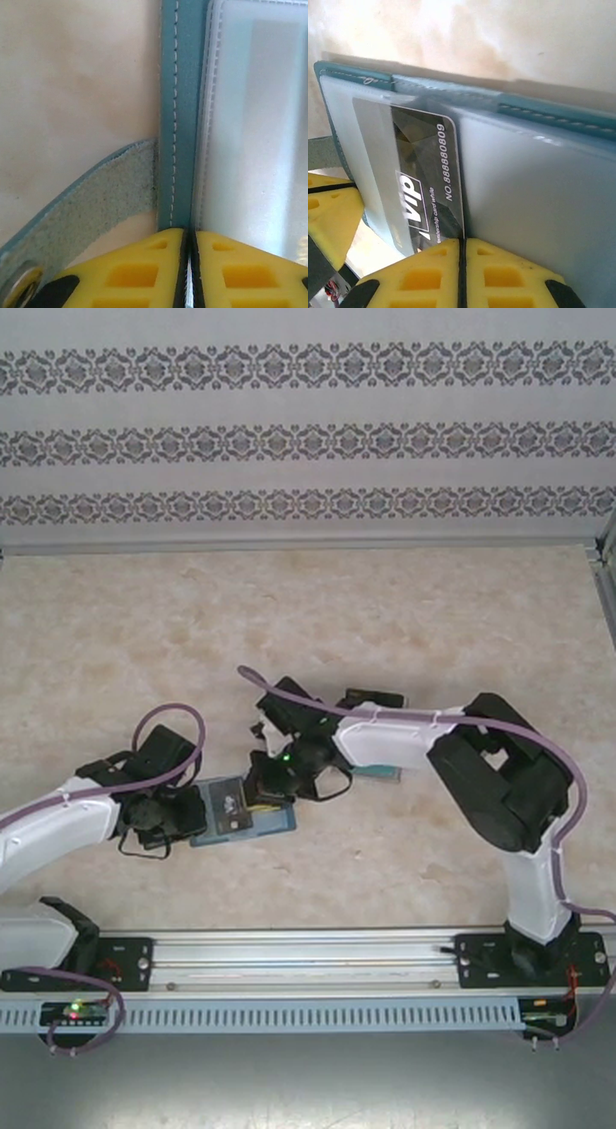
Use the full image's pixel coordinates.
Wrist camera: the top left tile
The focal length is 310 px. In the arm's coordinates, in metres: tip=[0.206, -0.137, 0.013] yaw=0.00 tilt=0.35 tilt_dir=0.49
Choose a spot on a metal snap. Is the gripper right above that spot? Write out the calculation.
Metal snap: at (20, 289)
Spot straight below the gripper: (187, 237)
Gap right in the image ≈ -0.040 m
Gap up in the image ≈ 0.016 m (as if seen from straight overhead; perspective puts the point's pixel below the landing spot)
Image right, in the arm's axes = (cos(yaw), sin(yaw)) = (cos(0.00), sin(0.00)) = (1.000, 0.000)
Image up, in the arm's axes = (-sin(yaw), cos(yaw)) = (0.000, 1.000)
Move = gap right · image right + gap up · image up = -0.040 · (1.000, 0.000) + 0.016 · (0.000, 1.000) = (-0.040, 0.016) m
Goal = tip + move = (0.206, -0.137) + (-0.040, 0.016) = (0.166, -0.121) m
Distance to move = √((-0.040)² + 0.016²) = 0.043 m
Lined up (within 0.02 m)? 0.043 ≥ 0.02, so no
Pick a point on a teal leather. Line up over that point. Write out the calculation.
Teal leather: at (178, 96)
Spot straight below the gripper: (187, 237)
Gap right in the image ≈ -0.004 m
Gap up in the image ≈ 0.046 m
Image right, in the arm's axes = (cos(yaw), sin(yaw)) = (cos(0.00), sin(0.00)) = (1.000, 0.000)
Image up, in the arm's axes = (-sin(yaw), cos(yaw)) = (0.000, 1.000)
Move = gap right · image right + gap up · image up = -0.004 · (1.000, 0.000) + 0.046 · (0.000, 1.000) = (-0.004, 0.046) m
Goal = tip + move = (0.206, -0.137) + (-0.004, 0.046) = (0.202, -0.091) m
Distance to move = √((-0.004)² + 0.046²) = 0.046 m
Lined up already (within 0.02 m)? 0.046 ≥ 0.02, so no
